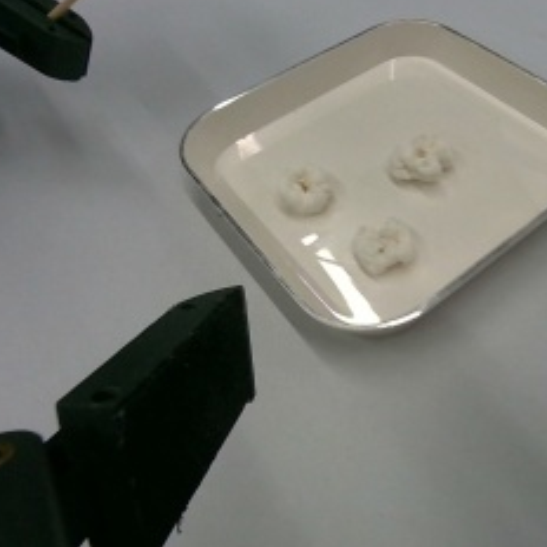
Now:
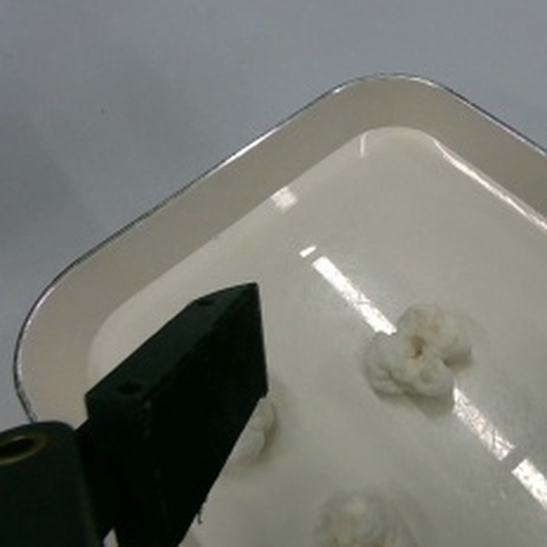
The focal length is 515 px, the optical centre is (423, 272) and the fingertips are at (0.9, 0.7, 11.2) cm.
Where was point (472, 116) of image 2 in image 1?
[461, 43]
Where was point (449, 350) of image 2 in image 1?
[440, 154]
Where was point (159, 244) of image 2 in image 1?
[259, 108]
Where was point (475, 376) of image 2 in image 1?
[454, 176]
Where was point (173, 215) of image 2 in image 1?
[265, 94]
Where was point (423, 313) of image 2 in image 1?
[425, 136]
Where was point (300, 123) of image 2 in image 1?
[353, 45]
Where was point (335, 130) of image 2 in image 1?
[375, 54]
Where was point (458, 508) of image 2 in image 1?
[439, 233]
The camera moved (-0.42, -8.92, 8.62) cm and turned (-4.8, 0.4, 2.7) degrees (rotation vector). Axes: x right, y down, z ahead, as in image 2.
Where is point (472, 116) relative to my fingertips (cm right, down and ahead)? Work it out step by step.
In image 1: (461, 43)
Lens distortion: small
Corrected for the turn = (461, 43) rotated by (4.8, -0.4, -2.7) degrees = (447, -12)
Shift in y = -12 - 116 = -128 px
Pixels from centre = -12 - 272 = -284 px
Depth = (focal length × move down - pixels from centre × move ahead) / shift = (515 × (-8.92) - (-284) × 8.62) / (-128) = (-4593.8 - (-2448.08)) / (-128) = -2145.72 / (-128) = 16.8 cm
Right of the camera = (x - centre x) × depth / focal length = (472 - 423) × 16.8 / 515 = 1.6 cm
Down from the camera = (y - centre y) × depth / focal length = (116 - 272) × 16.8 / 515 = -5.1 cm
From the fingertips = (right, down, depth) - fingertips = (1.6, -5.1, 16.8) - (0.9, 0.7, 11.2) = (0.7, -5.8, 5.6) cm
Would closing now pinch that exact spot? no
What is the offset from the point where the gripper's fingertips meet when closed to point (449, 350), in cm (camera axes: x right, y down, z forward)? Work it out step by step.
In image 1: (440, 154)
Lens distortion: small
Corrected for the turn = (440, 154) rotated by (4.8, -0.4, -2.7) degrees = (430, 107)
Shift in y = 107 - 350 = -243 px
Pixels from centre = 107 - 272 = -165 px
Depth = (focal length × move down - pixels from centre × move ahead) / shift = (515 × (-8.92) - (-165) × 8.62) / (-243) = (-4593.8 - (-1422.3)) / (-243) = -3171.5 / (-243) = 13.1 cm
Right of the camera = (x - centre x) × depth / focal length = (449 - 423) × 13.1 / 515 = 0.7 cm
Down from the camera = (y - centre y) × depth / focal length = (350 - 272) × 13.1 / 515 = 2.0 cm
From the fingertips = (right, down, depth) - fingertips = (0.7, 2.0, 13.1) - (0.9, 0.7, 11.2) = (-0.2, 1.3, 1.9) cm
Would closing now pinch that exact spot? maybe
